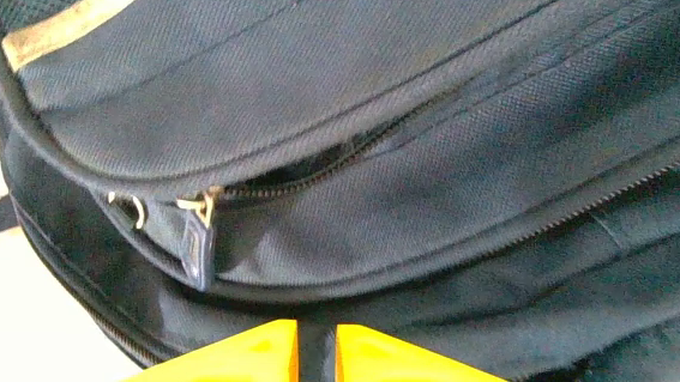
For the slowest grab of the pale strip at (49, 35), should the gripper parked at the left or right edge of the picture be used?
right

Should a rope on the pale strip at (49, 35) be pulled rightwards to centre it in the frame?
yes

